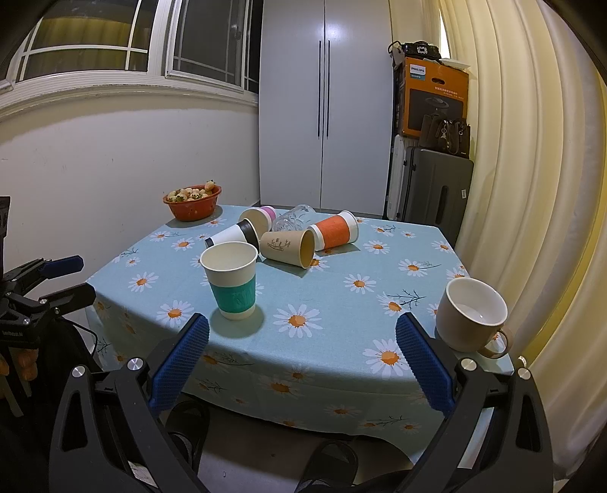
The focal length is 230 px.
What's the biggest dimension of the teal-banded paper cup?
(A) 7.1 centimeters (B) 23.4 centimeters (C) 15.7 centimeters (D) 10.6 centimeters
D
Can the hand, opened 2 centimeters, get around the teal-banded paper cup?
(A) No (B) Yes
A
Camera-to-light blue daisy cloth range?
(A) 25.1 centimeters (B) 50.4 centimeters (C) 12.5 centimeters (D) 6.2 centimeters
A
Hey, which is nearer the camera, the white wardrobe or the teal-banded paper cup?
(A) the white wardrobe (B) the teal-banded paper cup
B
